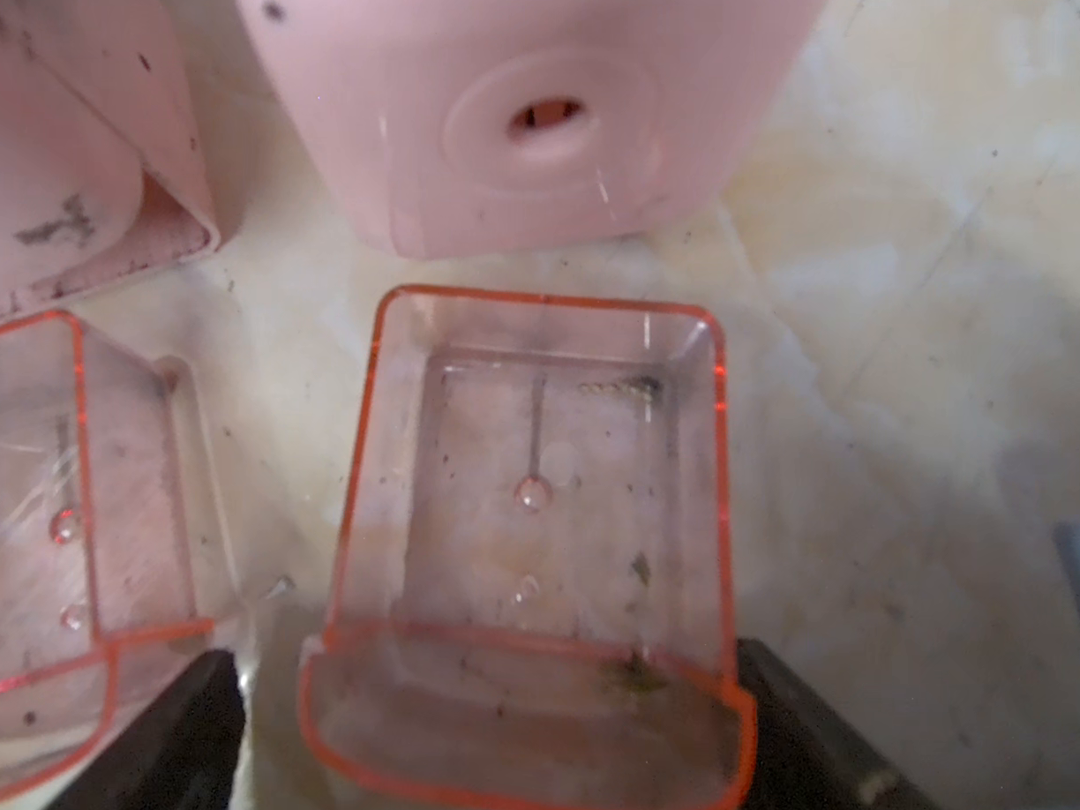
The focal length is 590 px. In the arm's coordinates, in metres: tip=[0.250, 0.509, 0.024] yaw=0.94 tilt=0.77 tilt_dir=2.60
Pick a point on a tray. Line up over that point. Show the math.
Tray: at (523, 532)
Where the gripper would land: (482, 686)
Gap right in the image ≈ 0.007 m
Gap up in the image ≈ 0.024 m
Image right, in the arm's axes = (cos(yaw), sin(yaw)) = (cos(0.94), sin(0.94)) = (0.590, 0.808)
Image up, in the arm's axes = (-sin(yaw), cos(yaw)) = (-0.808, 0.590)
Move = gap right × image right + gap up × image up = 0.007 × (0.590, 0.808) + 0.024 × (-0.808, 0.590) = (-0.015, 0.020) m
New position = tip + move = (0.250, 0.509) + (-0.015, 0.020) = (0.235, 0.529) m
Length of the move = √((-0.015)² + 0.020²) = 0.025 m
Lined up already (within 0.02 m)? 0.025 ≥ 0.02, so no
